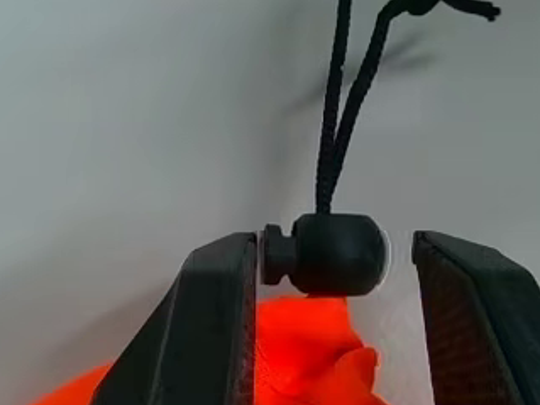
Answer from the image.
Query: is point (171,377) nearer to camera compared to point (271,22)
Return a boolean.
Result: true
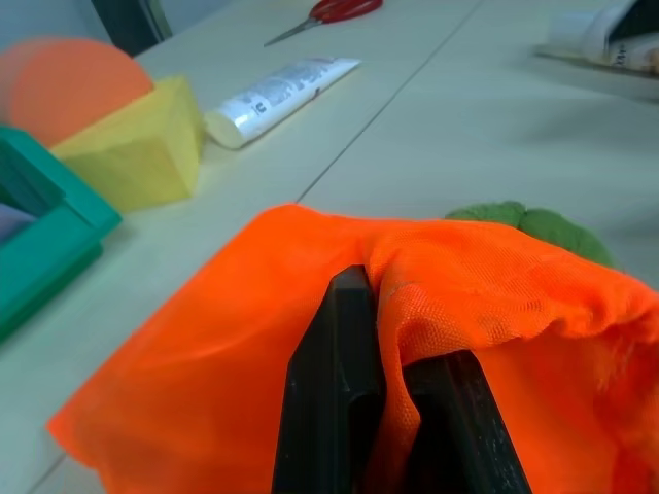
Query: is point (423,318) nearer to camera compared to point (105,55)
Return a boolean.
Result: true
